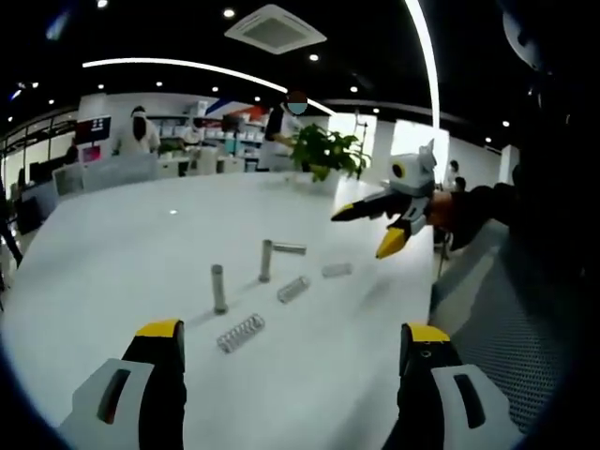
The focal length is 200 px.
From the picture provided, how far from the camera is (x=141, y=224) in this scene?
35.8cm

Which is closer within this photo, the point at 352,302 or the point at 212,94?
the point at 352,302

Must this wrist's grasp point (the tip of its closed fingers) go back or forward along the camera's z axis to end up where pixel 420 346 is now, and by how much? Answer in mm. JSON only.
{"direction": "back", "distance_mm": 45}

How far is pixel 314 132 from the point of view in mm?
839

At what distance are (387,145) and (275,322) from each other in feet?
17.36

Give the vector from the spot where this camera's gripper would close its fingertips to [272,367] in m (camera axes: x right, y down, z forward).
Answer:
(-0.027, 0.061, 0.030)

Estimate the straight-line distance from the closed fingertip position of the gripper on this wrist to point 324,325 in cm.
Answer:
10.1

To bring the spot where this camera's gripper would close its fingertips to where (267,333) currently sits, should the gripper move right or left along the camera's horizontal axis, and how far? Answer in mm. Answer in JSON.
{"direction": "left", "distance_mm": 35}

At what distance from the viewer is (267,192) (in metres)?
0.79

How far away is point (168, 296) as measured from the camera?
0.641 ft

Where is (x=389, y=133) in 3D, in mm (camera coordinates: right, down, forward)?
(2329, -2541, 4279)

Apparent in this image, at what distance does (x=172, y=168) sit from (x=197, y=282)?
2689mm

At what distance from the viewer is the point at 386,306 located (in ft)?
0.80

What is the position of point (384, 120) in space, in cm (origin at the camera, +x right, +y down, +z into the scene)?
(224.5, -292.6, 425.2)

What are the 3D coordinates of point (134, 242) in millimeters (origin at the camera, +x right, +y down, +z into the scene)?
(-315, 19, 285)

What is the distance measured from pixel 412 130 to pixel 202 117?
5.20 meters

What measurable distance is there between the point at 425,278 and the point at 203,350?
1.219 ft

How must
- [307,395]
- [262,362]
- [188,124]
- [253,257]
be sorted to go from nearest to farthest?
[307,395] < [262,362] < [253,257] < [188,124]

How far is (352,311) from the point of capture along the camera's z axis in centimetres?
22.9

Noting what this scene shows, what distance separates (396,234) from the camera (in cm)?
23.3

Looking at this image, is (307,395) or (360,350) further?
(360,350)

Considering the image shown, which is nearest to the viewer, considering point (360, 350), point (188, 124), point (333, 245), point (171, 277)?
point (360, 350)

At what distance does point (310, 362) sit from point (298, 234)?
30.1 centimetres

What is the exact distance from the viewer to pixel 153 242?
30.1 cm

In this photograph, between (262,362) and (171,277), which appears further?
(171,277)

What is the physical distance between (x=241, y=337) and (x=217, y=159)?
10.008ft

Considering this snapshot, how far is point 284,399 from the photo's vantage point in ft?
0.38
